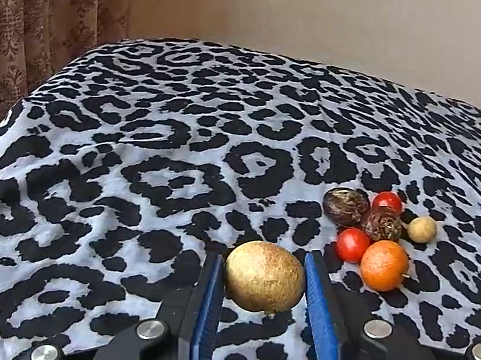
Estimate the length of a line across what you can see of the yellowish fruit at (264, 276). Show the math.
True size: about 2.4 cm
Endpoints: (264, 241), (264, 312)
Apparent size = 312 - 241 = 71 px
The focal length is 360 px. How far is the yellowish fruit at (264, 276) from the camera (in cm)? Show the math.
Depth = focal length * true size / apparent size = 360 * 2.4 / 71 = 12.2 cm
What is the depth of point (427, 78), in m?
1.24
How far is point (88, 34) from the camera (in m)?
0.87
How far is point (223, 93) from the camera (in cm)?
45.9
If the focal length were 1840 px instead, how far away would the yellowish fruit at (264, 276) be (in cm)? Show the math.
Depth = focal length * true size / apparent size = 1840 * 2.4 / 71 = 62.2 cm
